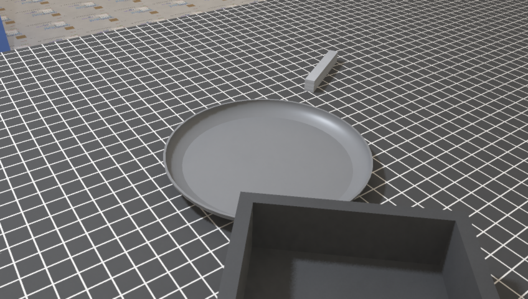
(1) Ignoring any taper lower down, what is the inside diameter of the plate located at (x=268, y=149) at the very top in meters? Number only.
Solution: 0.134
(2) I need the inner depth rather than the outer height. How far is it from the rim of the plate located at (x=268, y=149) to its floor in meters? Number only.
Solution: 0.010
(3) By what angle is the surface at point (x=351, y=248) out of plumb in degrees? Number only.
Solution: 0
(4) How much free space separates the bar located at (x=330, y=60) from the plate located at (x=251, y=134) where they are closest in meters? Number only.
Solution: 0.044
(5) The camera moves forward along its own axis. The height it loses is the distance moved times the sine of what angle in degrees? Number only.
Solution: 35
